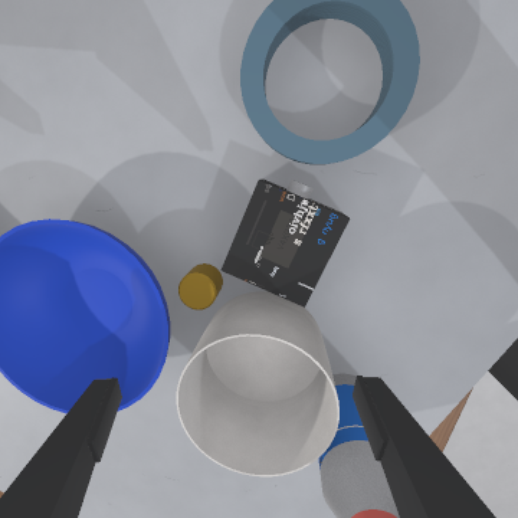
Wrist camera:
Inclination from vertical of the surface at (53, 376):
32 deg
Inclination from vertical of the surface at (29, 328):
43 deg
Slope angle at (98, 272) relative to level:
1 deg
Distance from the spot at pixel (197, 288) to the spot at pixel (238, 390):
0.102 m
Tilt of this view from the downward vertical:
15 deg
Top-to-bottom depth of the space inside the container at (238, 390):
0.072 m
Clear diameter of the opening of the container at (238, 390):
0.096 m
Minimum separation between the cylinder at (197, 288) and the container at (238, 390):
0.009 m
